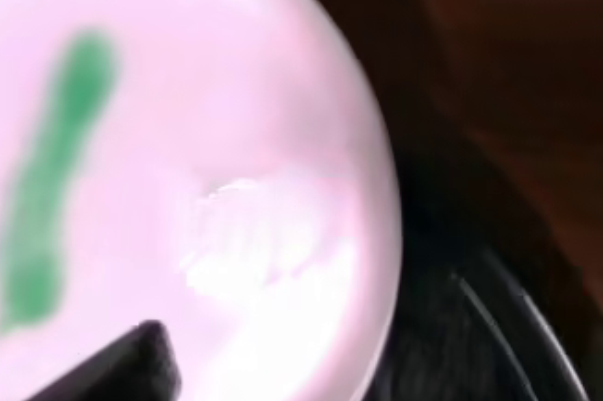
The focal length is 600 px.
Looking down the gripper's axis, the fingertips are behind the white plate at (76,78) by 10 centimeters.
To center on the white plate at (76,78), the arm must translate left.
